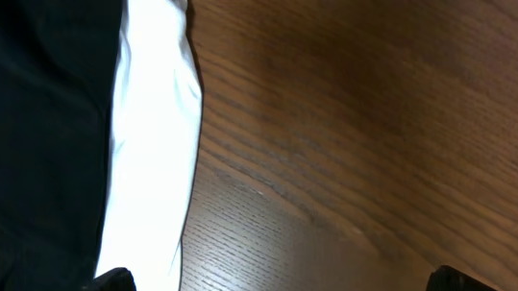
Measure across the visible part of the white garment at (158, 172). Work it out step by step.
Actual size ≈ 5.8 cm
Edge pixels: (110, 168), (192, 175)
Size in the image = √((192 − 110)² + (175 − 168)²) = 82 px
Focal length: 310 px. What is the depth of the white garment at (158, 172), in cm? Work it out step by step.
Depth = focal length × actual size / size in the image = 310 × 5.8 / 82 = 21.9 cm
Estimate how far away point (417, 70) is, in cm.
22.6
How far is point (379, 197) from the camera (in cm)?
23.7
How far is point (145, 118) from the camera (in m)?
0.220
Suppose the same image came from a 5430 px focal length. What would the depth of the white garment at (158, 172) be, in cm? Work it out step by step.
Depth = focal length × actual size / size in the image = 5430 × 5.8 / 82 = 384.1 cm
